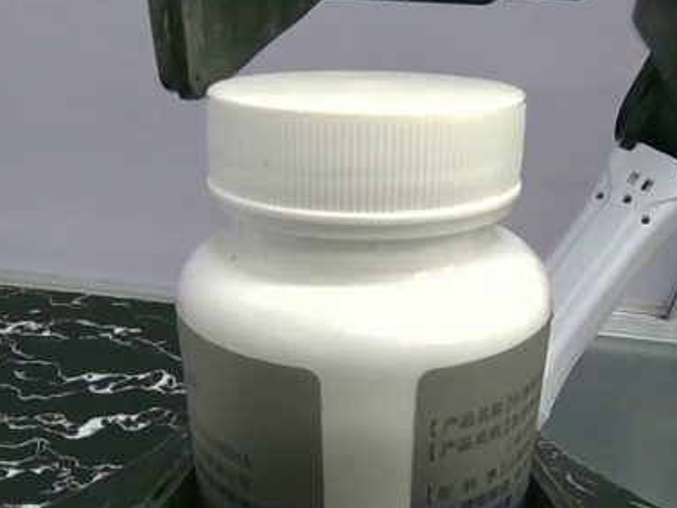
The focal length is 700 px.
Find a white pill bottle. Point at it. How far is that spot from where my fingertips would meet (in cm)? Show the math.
Where the fingertips would meet: at (361, 422), depth ≈ 14.9 cm
White pill bottle: at (365, 316), depth ≈ 7.7 cm
Forward = object depth − fingertip depth = 7.7 − 14.9 = -7.2 cm
Right of the fingertips ≈ 0.1 cm
Down from the fingertips ≈ -2.1 cm
Distance = √(forward² + right² + down²) = √((-7.2)² + 0.1² + (-2.1)²) = 7.5 cm
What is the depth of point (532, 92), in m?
0.645
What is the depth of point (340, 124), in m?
0.070
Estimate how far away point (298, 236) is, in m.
0.077
